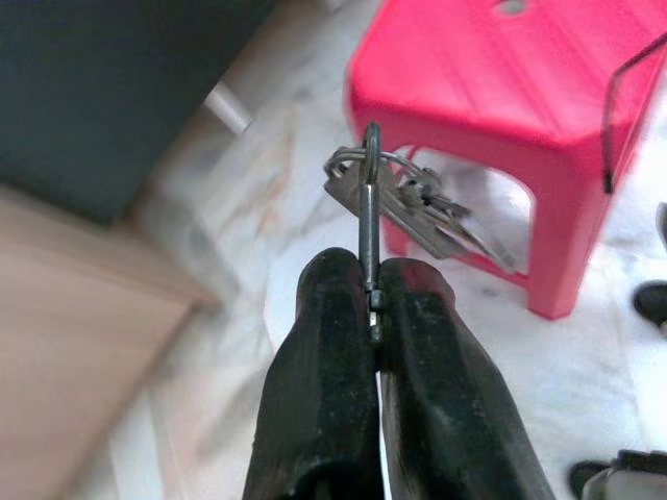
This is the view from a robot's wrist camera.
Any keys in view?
Yes.
